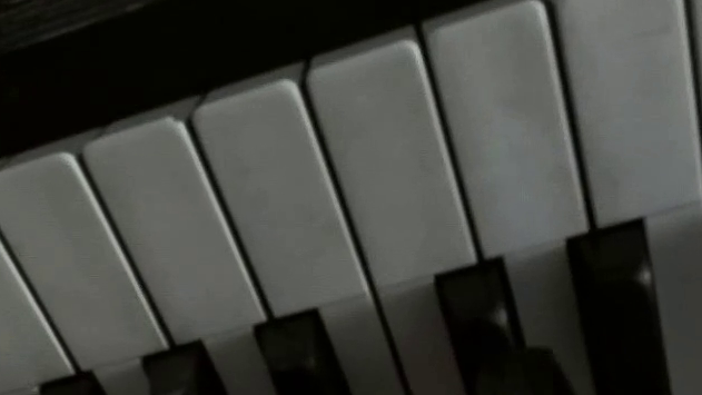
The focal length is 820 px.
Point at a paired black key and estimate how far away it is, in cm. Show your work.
Pixel: (471, 315)
Edge pixels: (450, 341), (517, 323)
Apparent size = sqrt((517 - 450)**2 + (341 - 323)**2) = 69 px
Real size ~ 1.4 cm
Distance = focal length * real size / apparent size = 820 * 1.4 / 69 = 16.6 cm
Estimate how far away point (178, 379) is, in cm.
17.8
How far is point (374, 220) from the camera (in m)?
0.166
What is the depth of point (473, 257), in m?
0.169
